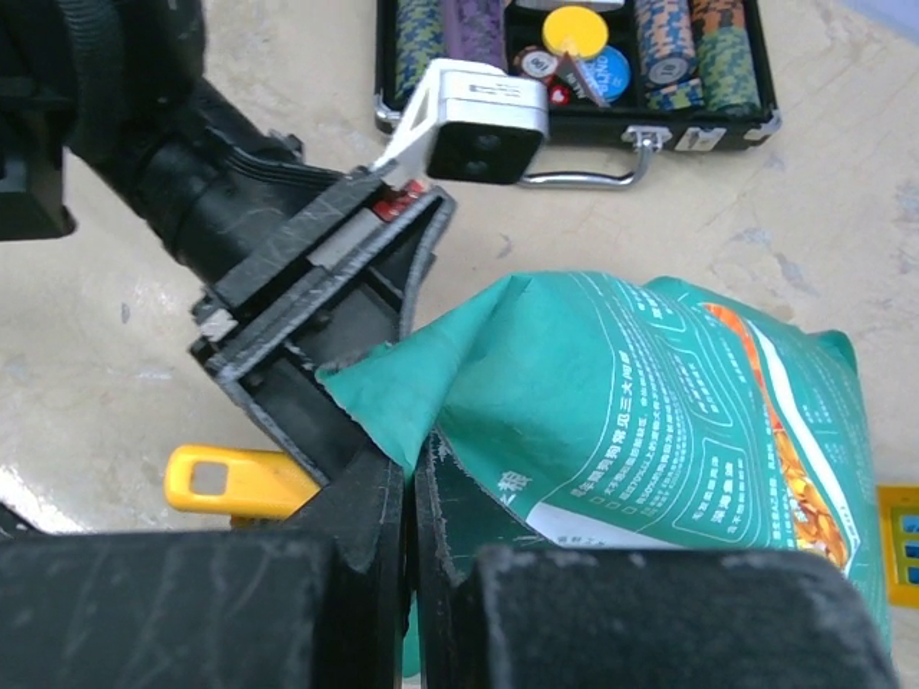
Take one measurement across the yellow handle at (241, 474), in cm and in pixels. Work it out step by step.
Real size ≈ 2.1 cm
Edges: (238, 515), (244, 451)
Apparent size = √((244 - 238)² + (515 - 451)²) = 64 px
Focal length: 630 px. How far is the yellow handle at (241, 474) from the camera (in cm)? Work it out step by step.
Distance = focal length × real size / apparent size = 630 × 2.1 / 64 = 20.7 cm
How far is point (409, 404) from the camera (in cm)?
11.7
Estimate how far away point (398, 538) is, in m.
0.085
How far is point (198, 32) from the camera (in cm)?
18.8
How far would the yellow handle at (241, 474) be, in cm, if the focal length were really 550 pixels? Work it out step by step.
Distance = focal length × real size / apparent size = 550 × 2.1 / 64 = 18.0 cm
